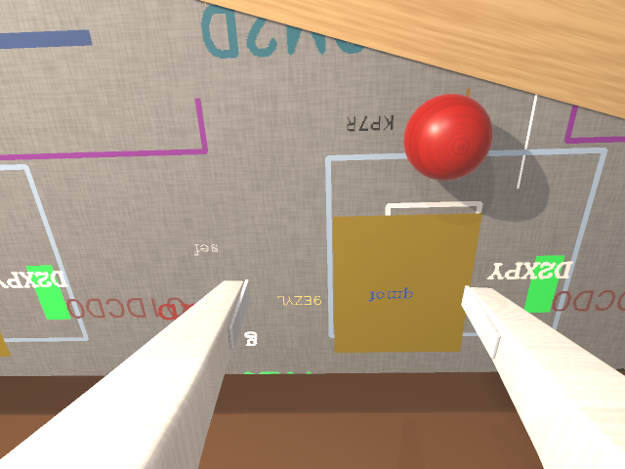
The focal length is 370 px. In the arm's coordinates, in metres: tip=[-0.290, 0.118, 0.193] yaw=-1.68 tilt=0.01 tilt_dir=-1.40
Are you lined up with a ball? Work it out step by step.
Ball: pixel (448, 137)
Where the gripper would land: (338, 175)
Error right in the image: about 0.047 m
Error up in the image: about 0.030 m
Image right, in the arm's axes = (cos(yaw), sin(yaw)) = (cos(-1.68), sin(-1.68)) = (-0.109, -0.994)
Image up, in the arm's axes = (-sin(yaw), cos(yaw)) = (0.994, -0.109)
Move = error right * image right + error up * image up = 0.047 * (-0.109, -0.994) + 0.030 * (0.994, -0.109) = (0.025, -0.050) m
Goal = tip + move = (-0.290, 0.118) + (0.025, -0.050) = (-0.265, 0.068) m
Length of the move = sqrt(0.025^2 + (-0.050)^2) = 0.056 m
Lined up (within 0.02 m)? 0.056 >= 0.02, so no
